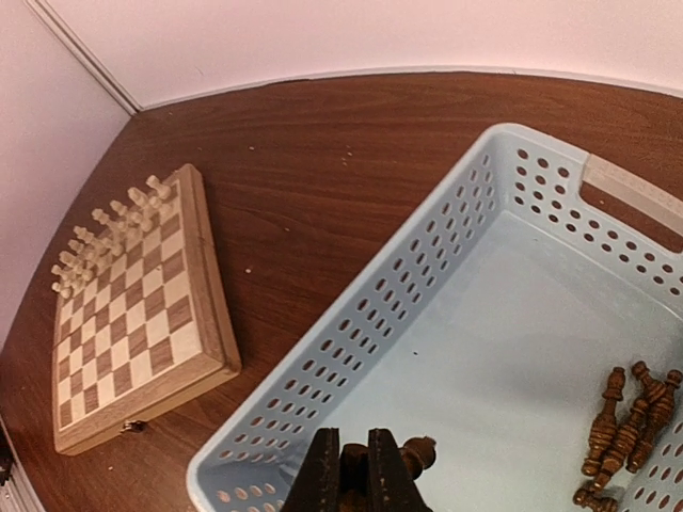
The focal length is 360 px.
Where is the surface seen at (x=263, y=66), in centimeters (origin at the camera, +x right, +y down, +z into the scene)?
(-13.4, -29.9, 51.7)

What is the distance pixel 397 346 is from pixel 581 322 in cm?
12.9

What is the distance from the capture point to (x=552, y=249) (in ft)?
0.775

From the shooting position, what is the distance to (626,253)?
18.7 cm

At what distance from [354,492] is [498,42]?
0.437 meters

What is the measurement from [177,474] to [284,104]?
1.480ft

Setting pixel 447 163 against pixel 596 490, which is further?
pixel 447 163

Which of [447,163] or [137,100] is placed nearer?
[447,163]

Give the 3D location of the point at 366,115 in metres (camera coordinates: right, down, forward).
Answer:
(0.022, -0.153, 0.384)

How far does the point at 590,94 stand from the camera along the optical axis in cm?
29.2

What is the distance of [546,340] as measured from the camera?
209mm

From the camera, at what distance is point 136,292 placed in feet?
1.127

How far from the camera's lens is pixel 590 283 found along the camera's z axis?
21.3 cm

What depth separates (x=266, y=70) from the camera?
52.3 cm

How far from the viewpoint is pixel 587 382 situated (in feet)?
0.608

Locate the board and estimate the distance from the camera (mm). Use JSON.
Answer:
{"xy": [140, 321], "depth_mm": 322}

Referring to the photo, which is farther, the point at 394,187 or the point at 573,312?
the point at 394,187

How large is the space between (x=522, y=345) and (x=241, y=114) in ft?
1.527
